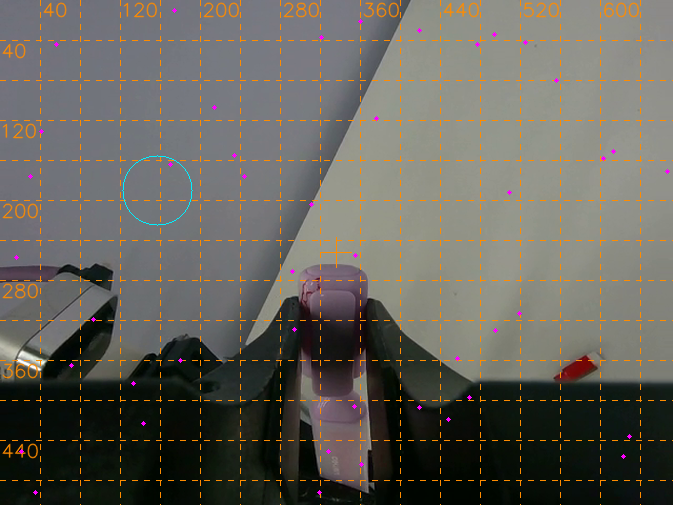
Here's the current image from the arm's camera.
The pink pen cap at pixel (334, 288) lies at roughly 132mm from the camera.
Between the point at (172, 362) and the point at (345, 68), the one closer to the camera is the point at (172, 362).
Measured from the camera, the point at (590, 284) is 365mm away.
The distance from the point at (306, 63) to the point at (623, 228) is 494mm.
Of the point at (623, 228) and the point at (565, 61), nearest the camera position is the point at (623, 228).
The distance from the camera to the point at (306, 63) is 637mm.
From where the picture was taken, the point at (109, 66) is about 480mm away.
